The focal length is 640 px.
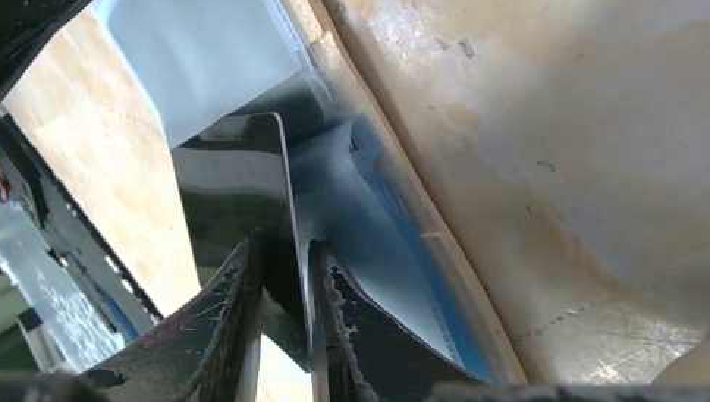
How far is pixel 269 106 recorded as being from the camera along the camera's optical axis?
0.456ft

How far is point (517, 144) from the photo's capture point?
104mm

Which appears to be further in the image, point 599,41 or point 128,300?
point 128,300

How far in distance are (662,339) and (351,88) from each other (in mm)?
67

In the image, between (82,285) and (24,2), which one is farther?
(82,285)

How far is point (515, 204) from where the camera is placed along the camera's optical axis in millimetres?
112

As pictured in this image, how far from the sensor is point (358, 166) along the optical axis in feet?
0.41

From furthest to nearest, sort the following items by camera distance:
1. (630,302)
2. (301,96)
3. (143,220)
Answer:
(143,220) > (301,96) > (630,302)

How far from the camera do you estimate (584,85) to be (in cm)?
9.0

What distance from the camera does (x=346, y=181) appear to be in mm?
127

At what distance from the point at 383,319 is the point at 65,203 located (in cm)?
34.2

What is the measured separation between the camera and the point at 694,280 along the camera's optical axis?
95 mm

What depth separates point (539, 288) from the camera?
4.66 inches

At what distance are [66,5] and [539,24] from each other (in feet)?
0.38

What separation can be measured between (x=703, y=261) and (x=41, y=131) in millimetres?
340

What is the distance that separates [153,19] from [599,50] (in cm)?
11.9

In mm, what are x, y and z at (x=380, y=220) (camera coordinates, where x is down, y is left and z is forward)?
(4, -5, 126)

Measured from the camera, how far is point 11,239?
0.65m

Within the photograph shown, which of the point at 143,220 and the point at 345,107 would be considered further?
the point at 143,220

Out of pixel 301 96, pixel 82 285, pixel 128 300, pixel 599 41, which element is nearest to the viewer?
pixel 599 41

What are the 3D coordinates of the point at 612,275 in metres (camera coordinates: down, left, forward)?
(0.012, -0.040, 0.105)

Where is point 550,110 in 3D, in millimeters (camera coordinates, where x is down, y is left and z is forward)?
(-14, -29, 96)

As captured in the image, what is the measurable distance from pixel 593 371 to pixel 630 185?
0.139ft
